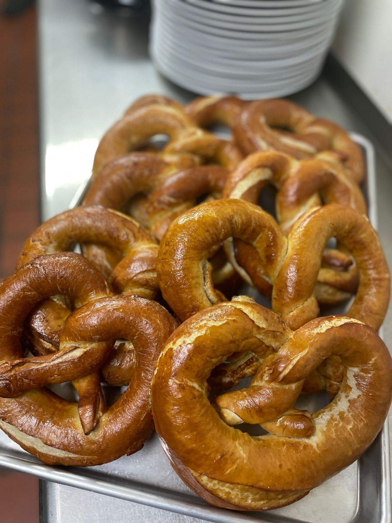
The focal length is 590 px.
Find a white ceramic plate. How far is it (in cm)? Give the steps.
Location: (243, 34)
Edges: (156, 15), (332, 25)
Size in the image = √((332 − 156)² + (25 − 15)²) = 176 px
True size ≈ 24.0 cm
Distance = focal length × true size ÷ size in the image = 590 × 24.0 ÷ 176 = 80.5 cm
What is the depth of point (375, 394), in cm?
52.7
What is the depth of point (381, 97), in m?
0.856
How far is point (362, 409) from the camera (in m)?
0.527
